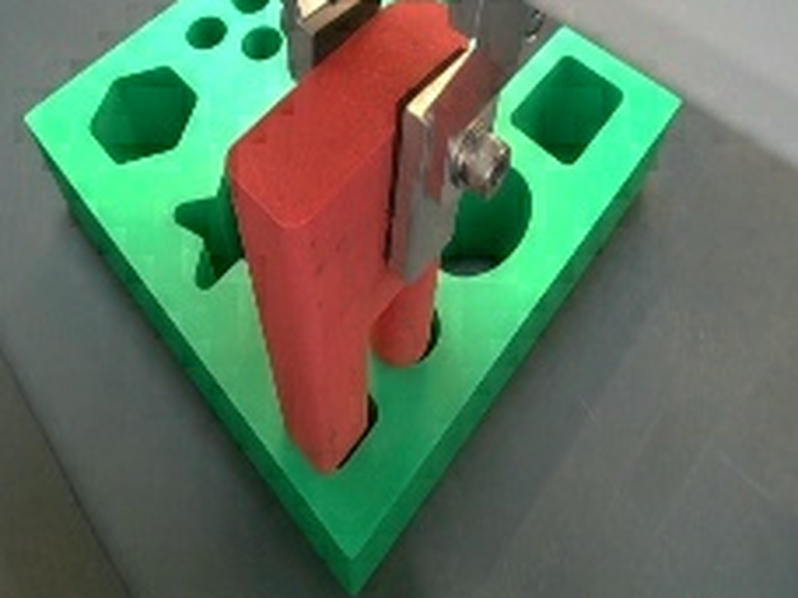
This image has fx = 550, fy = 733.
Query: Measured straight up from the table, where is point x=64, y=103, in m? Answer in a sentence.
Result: It's 0.052 metres up.
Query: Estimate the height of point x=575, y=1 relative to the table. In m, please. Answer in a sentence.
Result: It's 0.190 metres up.
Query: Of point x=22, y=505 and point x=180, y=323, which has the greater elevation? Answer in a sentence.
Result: Point x=180, y=323 is higher.
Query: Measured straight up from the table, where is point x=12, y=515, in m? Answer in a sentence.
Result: Its height is 0.029 metres.
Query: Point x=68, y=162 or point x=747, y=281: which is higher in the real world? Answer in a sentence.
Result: It's point x=68, y=162.
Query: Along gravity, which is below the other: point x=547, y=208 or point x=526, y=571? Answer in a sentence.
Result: Point x=526, y=571 is lower.
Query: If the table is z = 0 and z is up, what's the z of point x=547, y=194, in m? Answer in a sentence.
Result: It's 0.049 metres up.
